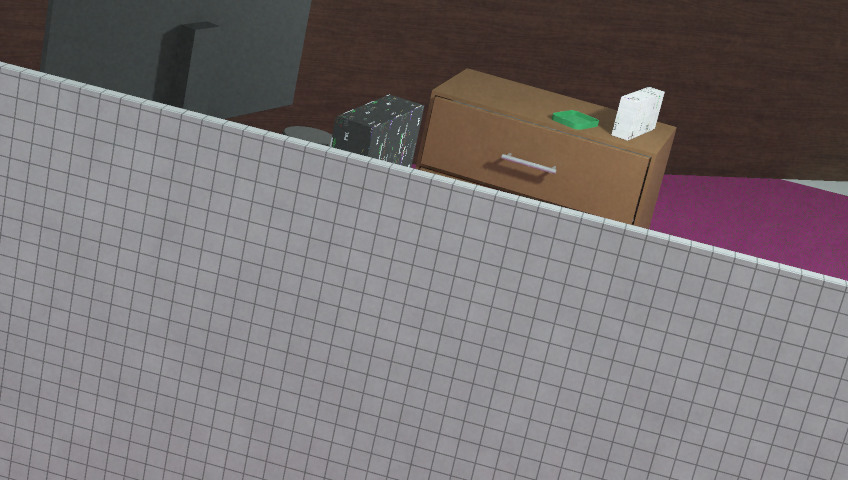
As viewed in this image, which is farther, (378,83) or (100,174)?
(378,83)

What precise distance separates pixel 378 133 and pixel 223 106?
11.07 inches

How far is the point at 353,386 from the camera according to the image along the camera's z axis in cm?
179.1

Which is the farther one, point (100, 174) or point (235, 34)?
point (235, 34)

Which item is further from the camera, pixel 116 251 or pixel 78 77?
pixel 78 77

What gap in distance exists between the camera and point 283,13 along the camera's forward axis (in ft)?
7.637

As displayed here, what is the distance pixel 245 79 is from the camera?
2304mm

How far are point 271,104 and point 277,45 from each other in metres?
0.095

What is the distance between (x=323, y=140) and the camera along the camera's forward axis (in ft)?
7.517

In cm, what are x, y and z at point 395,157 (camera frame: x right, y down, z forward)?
(-4.0, -11.7, 222.0)

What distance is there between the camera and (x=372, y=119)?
7.024ft

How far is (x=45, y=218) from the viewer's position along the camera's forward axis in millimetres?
1800

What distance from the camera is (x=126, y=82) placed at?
207.4 centimetres

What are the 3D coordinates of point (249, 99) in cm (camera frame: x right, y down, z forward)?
(-26.0, -20.9, 233.1)

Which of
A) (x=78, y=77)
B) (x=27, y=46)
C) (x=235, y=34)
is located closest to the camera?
(x=78, y=77)

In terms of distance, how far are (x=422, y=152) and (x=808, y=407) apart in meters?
1.936

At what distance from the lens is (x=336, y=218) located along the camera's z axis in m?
1.732

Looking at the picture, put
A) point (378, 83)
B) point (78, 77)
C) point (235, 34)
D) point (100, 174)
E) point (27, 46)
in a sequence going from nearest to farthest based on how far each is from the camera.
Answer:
point (100, 174), point (78, 77), point (235, 34), point (27, 46), point (378, 83)

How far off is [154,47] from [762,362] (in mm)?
919

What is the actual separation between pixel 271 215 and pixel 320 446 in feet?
0.928

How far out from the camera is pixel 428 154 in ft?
11.590

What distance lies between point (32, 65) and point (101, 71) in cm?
313.2

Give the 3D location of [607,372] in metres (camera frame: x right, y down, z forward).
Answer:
(0.202, 0.146, 1.728)
